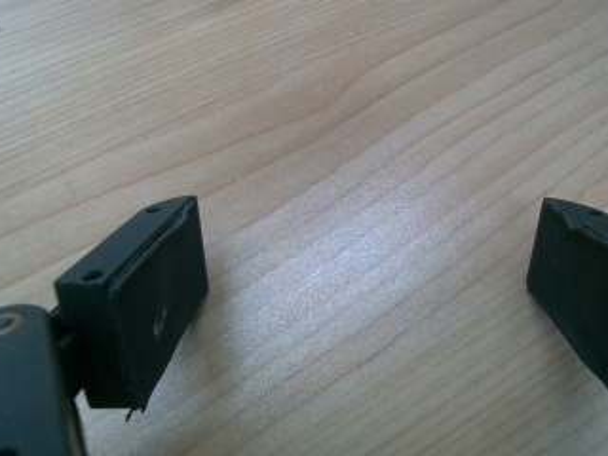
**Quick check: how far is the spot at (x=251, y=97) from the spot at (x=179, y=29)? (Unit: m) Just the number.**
0.041

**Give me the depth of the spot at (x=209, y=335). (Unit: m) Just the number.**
0.101

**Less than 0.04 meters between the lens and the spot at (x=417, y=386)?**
no

